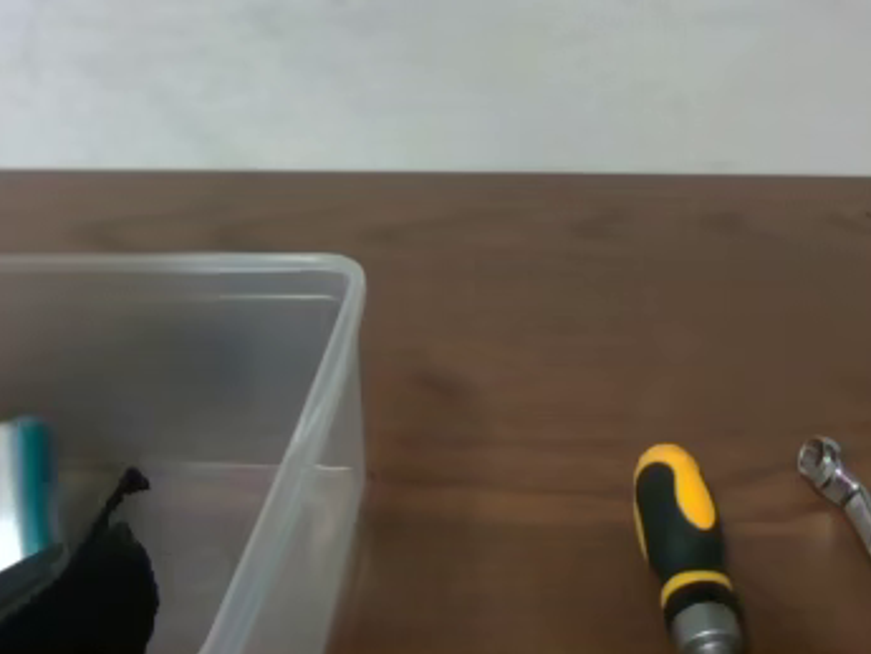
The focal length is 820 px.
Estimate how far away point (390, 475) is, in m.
0.345
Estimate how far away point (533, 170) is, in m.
0.618
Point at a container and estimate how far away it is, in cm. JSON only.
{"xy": [175, 357], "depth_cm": 31.2}
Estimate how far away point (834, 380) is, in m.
0.399
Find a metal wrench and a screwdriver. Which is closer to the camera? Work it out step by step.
Metal wrench: pixel (821, 465), depth ~ 33.9 cm
Screwdriver: pixel (675, 508), depth ~ 28.8 cm
Compare the depths: 28.8 < 33.9
Answer: screwdriver
